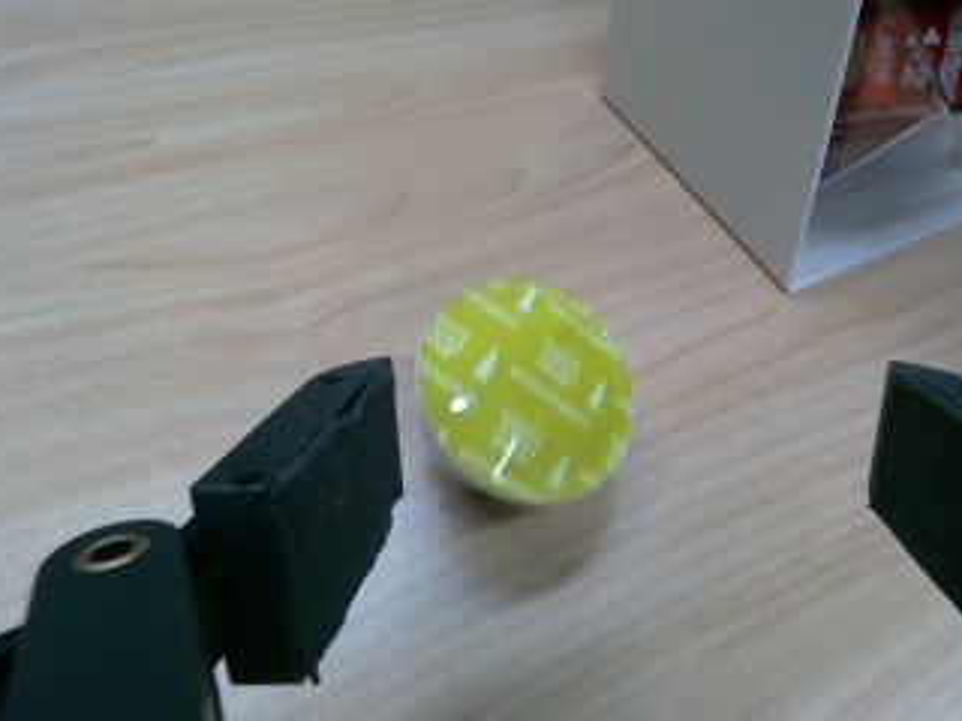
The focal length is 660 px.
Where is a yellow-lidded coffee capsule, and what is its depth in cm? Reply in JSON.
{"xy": [524, 383], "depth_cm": 14.8}
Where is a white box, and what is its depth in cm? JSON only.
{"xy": [723, 67], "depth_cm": 20.9}
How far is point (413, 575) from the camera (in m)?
0.15
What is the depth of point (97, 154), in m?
0.22
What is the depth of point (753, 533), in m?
0.17
